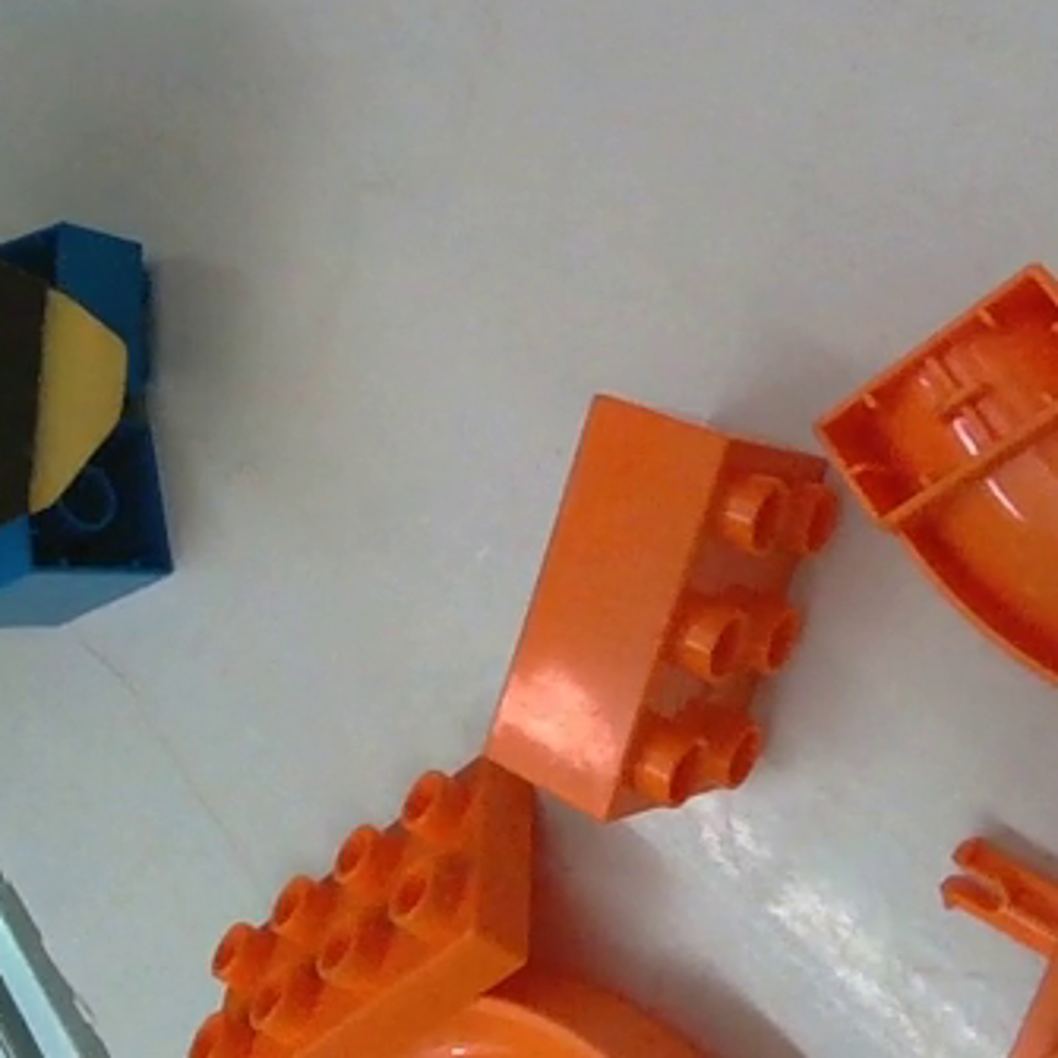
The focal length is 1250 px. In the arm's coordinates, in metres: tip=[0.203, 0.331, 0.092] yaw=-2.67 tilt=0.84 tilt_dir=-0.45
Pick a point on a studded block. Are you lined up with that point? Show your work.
Studded block: at (367, 945)
Going straight down, the gripper lands at: (870, 757)
Offset right in the picture ~ -0.062 m
Offset up in the picture ~ -0.028 m
Picture right, in the arm's axes = (cos(yaw), sin(yaw)) = (cos(-2.67), sin(-2.67)) = (-0.891, -0.454)
Picture up, in the arm's axes = (-sin(yaw), cos(yaw)) = (0.454, -0.891)
Move = offset right * picture right + offset up * picture up = -0.062 * (-0.891, -0.454) + (-0.028) * (0.454, -0.891) = (0.043, 0.053) m
Goal = tip + move = (0.203, 0.331) + (0.043, 0.053) = (0.246, 0.384) m
Length of the move = sqrt(0.043**2 + 0.053**2) = 0.068 m
Lined up (within 0.02 m)? 0.068 >= 0.02, so no
